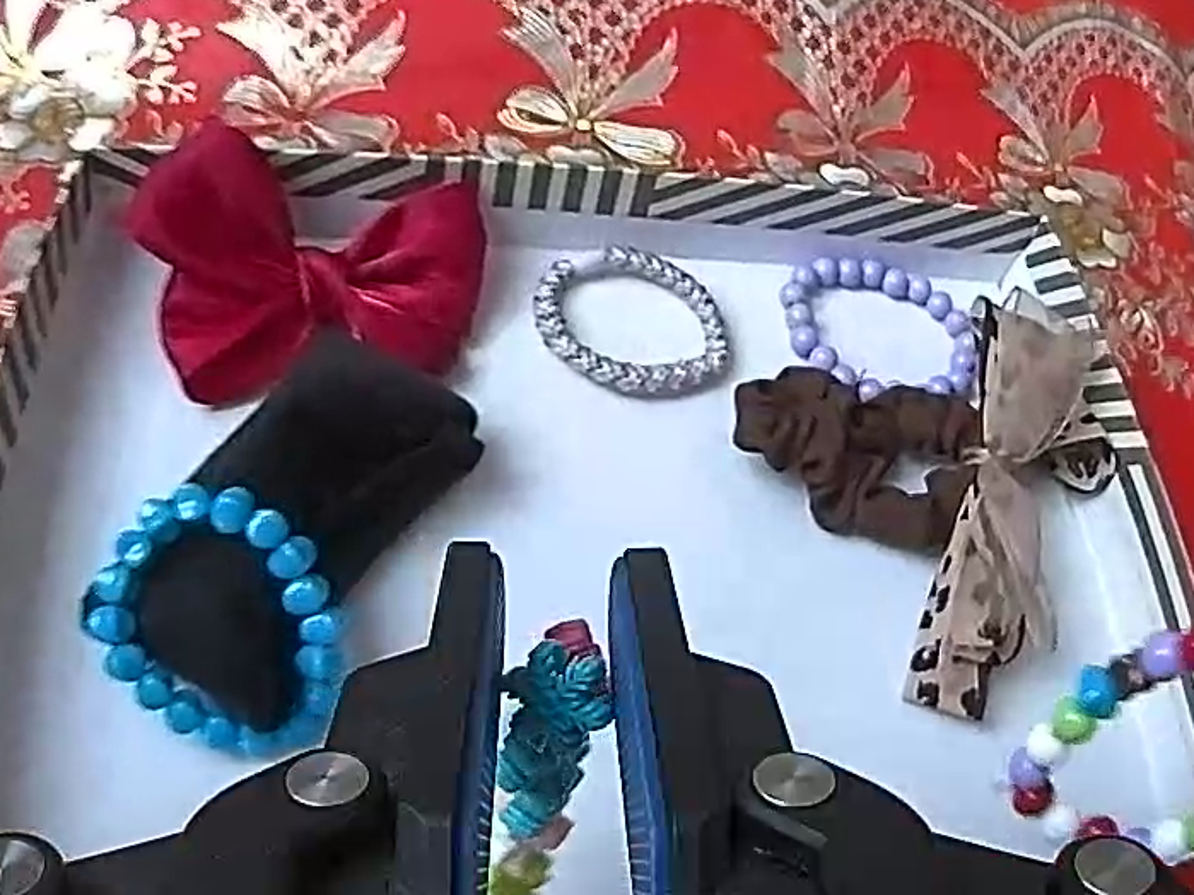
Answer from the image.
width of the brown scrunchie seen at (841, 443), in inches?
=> Around 1.6 in.
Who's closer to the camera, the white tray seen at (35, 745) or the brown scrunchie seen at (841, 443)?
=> The white tray.
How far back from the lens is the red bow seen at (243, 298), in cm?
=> Around 29.6 cm.
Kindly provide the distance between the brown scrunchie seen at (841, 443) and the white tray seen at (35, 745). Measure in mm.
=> Around 227 mm.
